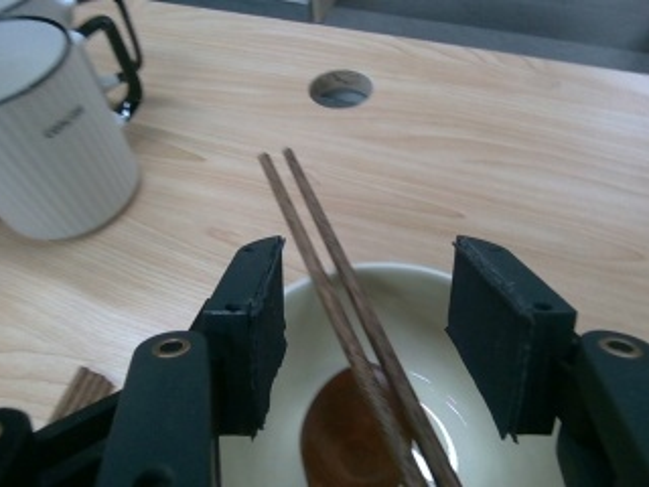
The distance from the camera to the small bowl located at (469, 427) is 174 mm.
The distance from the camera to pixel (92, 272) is 255 mm.
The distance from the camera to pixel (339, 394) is 177 mm.
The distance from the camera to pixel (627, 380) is 59 mm.
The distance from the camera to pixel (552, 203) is 262 mm.
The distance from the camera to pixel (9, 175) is 220 mm.
